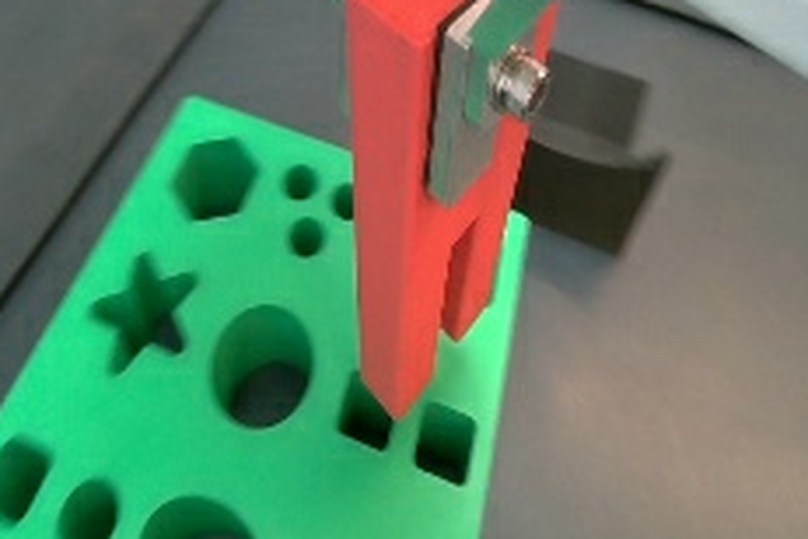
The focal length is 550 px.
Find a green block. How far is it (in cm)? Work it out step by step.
Pixel: (197, 379)
Endpoints: (44, 339), (482, 505)
Size in the image = sqrt((482 - 44)**2 + (505 - 339)**2) = 468 px
Actual size ~ 22.7 cm
Depth = focal length * actual size / size in the image = 550 * 22.7 / 468 = 26.7 cm
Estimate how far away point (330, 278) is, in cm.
30.3
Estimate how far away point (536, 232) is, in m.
0.39
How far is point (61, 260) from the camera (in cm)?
35.9
